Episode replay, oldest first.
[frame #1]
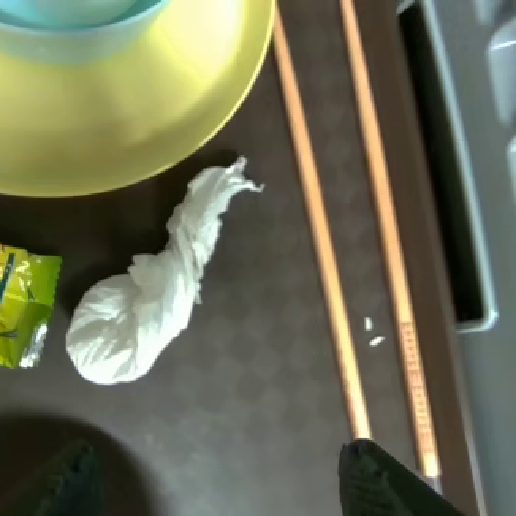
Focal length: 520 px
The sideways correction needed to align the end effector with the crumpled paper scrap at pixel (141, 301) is 3 centimetres to the left.
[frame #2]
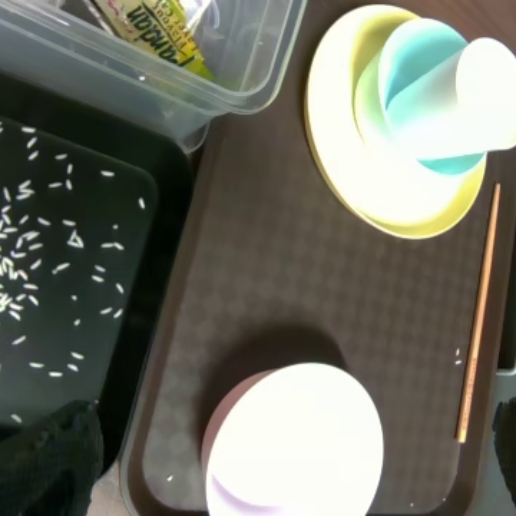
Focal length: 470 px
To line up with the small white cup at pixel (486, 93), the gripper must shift right.
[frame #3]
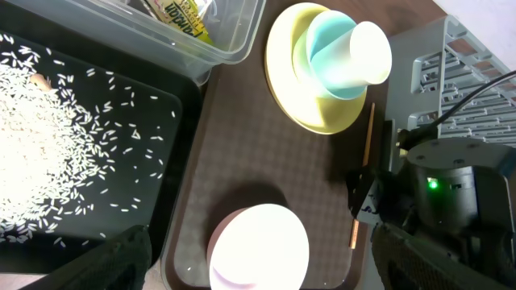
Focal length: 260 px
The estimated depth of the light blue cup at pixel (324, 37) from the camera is 36 centimetres.
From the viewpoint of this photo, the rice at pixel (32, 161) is 22 centimetres away.
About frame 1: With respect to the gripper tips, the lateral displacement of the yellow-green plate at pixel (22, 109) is 8 centimetres to the left.
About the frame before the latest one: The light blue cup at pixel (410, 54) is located 34 centimetres from the end effector's fingertips.
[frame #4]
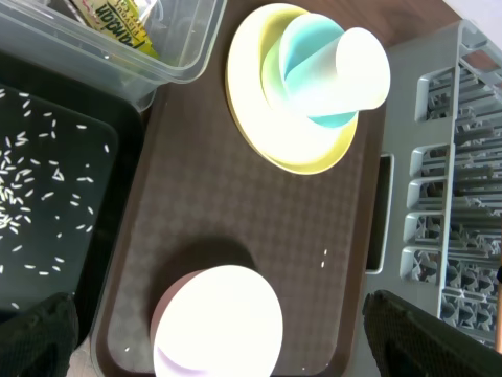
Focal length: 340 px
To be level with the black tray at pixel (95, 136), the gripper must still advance 20 centimetres.
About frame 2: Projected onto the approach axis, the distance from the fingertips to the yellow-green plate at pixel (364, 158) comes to 29 centimetres.
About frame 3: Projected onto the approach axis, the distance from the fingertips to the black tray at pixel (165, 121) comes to 19 centimetres.
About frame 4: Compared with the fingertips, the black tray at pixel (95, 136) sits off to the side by 10 centimetres to the left.
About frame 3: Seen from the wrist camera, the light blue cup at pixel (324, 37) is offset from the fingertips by 9 centimetres to the right.
